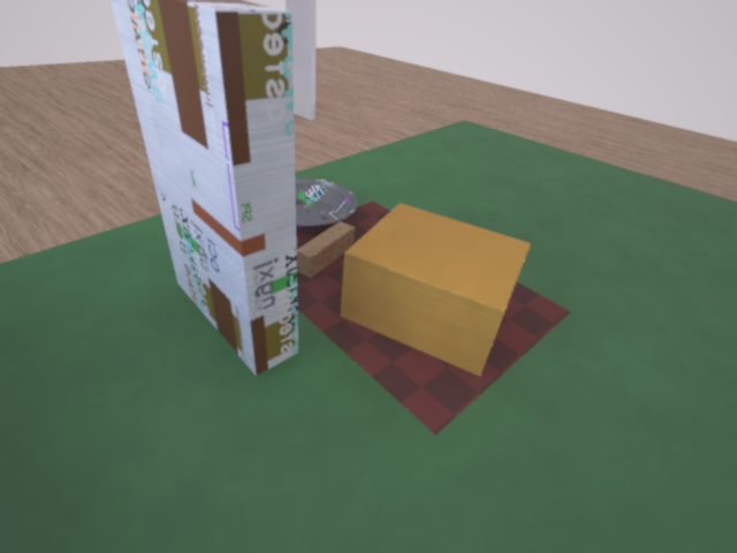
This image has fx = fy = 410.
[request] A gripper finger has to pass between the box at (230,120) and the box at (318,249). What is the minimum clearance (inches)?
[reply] 2.5 inches
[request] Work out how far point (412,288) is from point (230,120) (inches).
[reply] 7.1 inches
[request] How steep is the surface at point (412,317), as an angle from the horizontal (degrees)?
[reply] 90°
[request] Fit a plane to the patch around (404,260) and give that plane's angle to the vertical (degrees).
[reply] 90°
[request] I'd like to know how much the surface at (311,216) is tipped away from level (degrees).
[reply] 0°
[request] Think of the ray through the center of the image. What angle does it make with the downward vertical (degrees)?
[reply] 54°
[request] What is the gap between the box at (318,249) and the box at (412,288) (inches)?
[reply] 1.9 inches
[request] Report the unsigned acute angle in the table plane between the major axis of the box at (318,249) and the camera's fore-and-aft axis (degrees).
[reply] 28°
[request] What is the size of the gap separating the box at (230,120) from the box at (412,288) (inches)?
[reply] 2.2 inches
